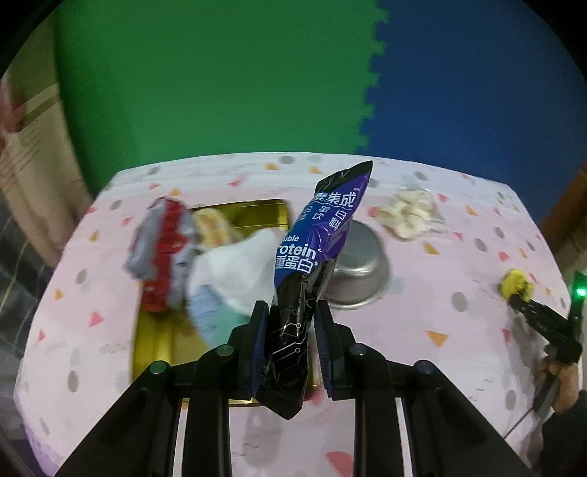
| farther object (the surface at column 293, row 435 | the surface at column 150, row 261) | the surface at column 150, row 261 |
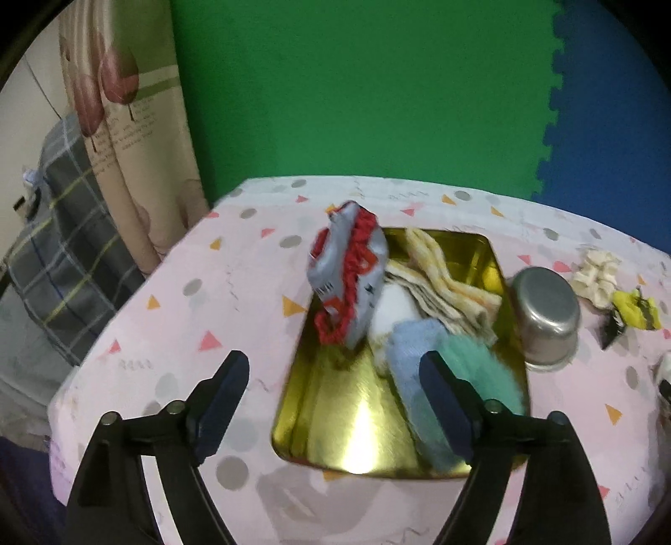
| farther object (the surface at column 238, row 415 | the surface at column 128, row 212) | the surface at column 128, row 212 |
